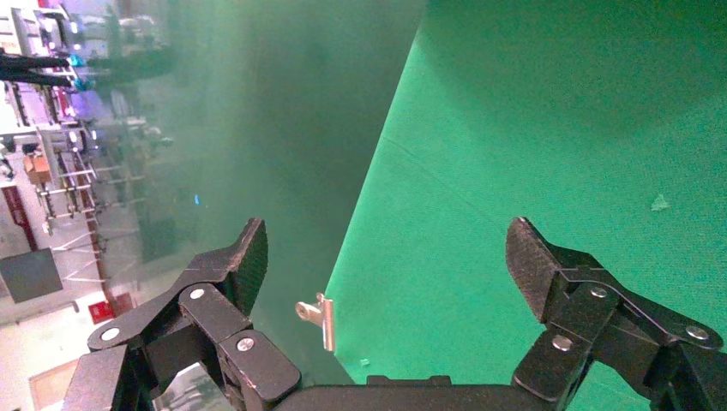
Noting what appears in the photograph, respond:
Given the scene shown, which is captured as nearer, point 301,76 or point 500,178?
point 500,178

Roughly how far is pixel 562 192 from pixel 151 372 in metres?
0.230

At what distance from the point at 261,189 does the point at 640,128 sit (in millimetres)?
456

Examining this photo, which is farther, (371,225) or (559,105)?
(371,225)

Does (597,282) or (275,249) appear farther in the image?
(275,249)

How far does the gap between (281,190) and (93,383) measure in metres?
0.428

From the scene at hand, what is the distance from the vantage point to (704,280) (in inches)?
7.56

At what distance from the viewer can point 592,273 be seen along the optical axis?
0.379 feet

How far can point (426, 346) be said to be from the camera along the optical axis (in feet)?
1.176

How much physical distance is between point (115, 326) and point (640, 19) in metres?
0.251

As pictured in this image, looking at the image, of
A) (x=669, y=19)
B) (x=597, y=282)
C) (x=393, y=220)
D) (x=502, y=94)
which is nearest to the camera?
(x=597, y=282)

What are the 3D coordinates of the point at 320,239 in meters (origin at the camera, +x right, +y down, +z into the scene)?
(-0.054, 0.036, 0.453)

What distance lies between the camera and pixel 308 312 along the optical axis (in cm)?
50.3

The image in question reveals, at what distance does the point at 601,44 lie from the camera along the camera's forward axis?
0.196m

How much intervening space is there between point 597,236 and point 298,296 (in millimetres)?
407

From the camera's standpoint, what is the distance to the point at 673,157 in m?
0.187

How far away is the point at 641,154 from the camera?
7.73 inches

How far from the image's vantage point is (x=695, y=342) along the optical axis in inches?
3.56

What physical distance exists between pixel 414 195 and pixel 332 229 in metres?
0.140

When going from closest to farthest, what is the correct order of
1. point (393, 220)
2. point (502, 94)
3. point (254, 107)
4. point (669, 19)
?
1. point (669, 19)
2. point (502, 94)
3. point (393, 220)
4. point (254, 107)

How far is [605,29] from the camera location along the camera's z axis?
0.193 m

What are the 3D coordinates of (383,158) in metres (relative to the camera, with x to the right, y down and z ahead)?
(0.017, -0.046, 0.334)

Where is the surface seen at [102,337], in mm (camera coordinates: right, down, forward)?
(-66, 32, 93)
